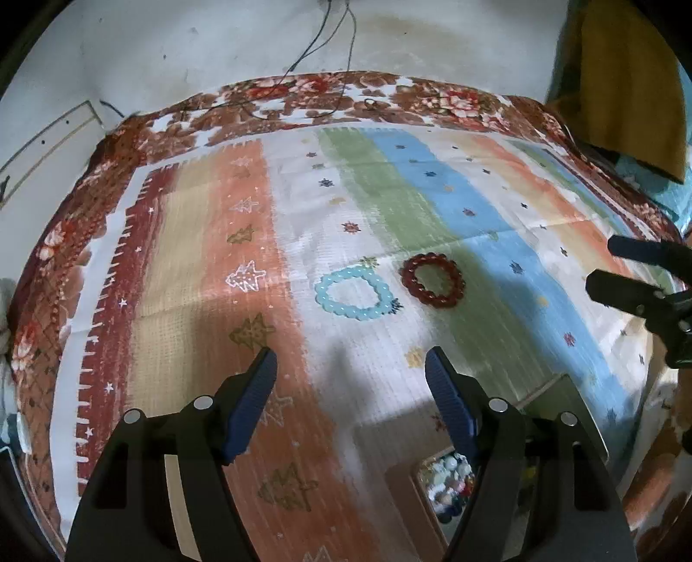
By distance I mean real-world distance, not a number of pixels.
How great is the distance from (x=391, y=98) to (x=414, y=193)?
0.574 meters

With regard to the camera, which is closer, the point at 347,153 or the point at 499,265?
the point at 499,265

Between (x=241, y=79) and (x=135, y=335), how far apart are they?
3.017 ft

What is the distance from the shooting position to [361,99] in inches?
26.80

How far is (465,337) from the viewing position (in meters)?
0.236

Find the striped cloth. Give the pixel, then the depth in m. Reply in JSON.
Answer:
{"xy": [303, 225], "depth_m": 0.317}

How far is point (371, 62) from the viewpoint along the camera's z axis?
0.727 meters

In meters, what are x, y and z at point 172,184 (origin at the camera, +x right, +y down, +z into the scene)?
(-0.325, -0.185, 0.382)

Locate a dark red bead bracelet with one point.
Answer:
(433, 281)

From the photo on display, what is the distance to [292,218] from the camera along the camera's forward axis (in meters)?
0.325

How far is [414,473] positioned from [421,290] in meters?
0.186

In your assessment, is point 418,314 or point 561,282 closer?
point 418,314

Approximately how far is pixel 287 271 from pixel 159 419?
8.49 inches

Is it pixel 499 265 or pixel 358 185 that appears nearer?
pixel 499 265

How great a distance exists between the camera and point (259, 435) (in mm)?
167

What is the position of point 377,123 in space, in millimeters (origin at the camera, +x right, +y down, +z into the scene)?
(69, -409, 579)

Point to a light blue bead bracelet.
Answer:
(354, 293)

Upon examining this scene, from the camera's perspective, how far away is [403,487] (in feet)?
0.487

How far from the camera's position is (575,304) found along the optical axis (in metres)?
0.265

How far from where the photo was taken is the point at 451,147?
1.738 feet

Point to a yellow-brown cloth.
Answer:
(623, 82)
